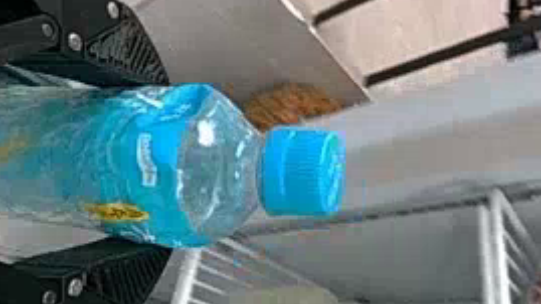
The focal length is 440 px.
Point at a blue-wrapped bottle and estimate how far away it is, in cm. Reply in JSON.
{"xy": [143, 164], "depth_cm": 14.6}
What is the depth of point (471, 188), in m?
0.317
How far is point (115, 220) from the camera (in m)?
0.157
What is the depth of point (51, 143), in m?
0.163
